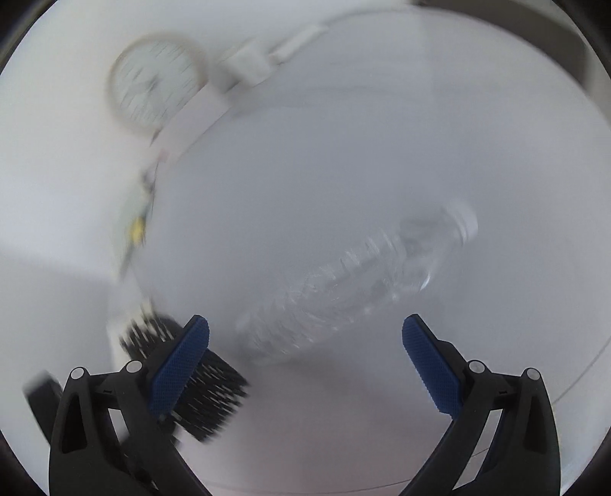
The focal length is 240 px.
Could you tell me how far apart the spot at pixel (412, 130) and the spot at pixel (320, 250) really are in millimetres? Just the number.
161
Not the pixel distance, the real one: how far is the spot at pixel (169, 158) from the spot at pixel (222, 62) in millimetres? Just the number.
257
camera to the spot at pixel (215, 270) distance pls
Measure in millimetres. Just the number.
294
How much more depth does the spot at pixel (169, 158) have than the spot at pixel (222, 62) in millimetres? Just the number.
137
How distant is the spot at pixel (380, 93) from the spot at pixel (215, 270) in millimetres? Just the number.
313
